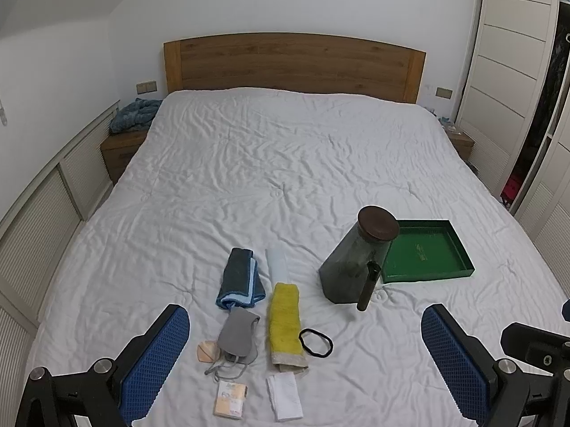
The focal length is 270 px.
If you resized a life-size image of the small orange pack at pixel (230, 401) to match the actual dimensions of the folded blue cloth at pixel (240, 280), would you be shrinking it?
no
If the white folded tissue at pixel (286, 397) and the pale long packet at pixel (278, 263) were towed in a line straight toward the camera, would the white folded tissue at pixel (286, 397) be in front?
yes
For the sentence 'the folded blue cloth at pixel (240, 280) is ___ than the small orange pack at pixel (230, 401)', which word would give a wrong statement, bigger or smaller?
smaller
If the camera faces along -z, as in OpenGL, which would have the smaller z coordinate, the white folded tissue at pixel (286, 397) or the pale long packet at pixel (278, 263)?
the pale long packet
